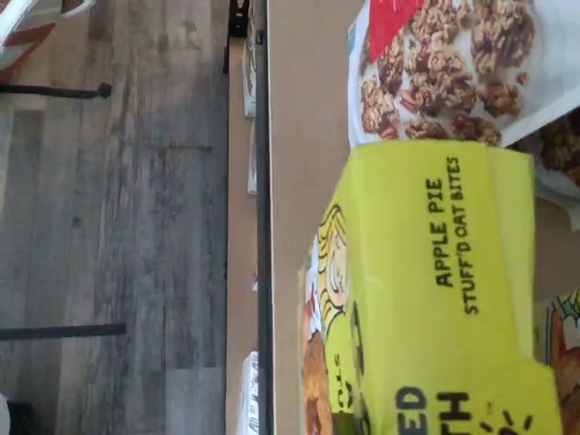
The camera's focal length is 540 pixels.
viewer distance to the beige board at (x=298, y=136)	31.2 cm
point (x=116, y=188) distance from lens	105.1 cm
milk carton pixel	can't see any milk carton
